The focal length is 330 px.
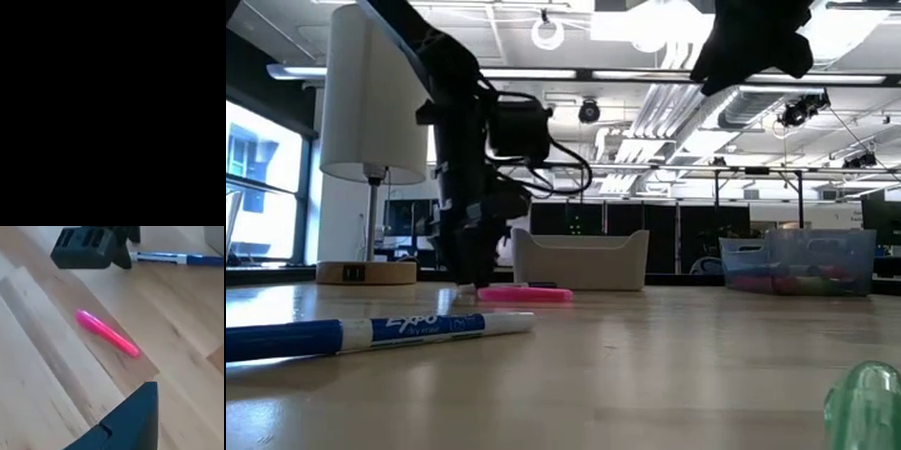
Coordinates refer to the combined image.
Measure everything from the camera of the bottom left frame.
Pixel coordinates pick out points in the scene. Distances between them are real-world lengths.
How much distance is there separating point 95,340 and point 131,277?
0.088m

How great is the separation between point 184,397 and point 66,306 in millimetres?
177

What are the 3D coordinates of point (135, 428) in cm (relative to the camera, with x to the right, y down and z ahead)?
(0.5, 2.0, 7.2)

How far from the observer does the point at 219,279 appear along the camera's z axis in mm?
361

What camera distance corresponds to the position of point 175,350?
338 mm

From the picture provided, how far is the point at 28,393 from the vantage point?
1.183 feet

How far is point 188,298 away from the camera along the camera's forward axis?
36.1 centimetres

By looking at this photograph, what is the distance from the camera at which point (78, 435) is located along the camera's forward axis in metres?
0.327

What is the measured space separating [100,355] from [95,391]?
0.040 meters

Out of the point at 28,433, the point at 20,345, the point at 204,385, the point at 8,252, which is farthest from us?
the point at 8,252

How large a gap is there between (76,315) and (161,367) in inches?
4.60

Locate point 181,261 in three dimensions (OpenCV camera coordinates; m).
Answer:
(0.082, -0.090, 0.376)

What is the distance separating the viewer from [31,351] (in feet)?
1.258

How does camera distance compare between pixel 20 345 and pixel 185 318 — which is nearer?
pixel 185 318

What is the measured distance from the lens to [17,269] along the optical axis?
0.443 m

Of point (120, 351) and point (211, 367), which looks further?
point (120, 351)

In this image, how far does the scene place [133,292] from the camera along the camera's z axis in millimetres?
383
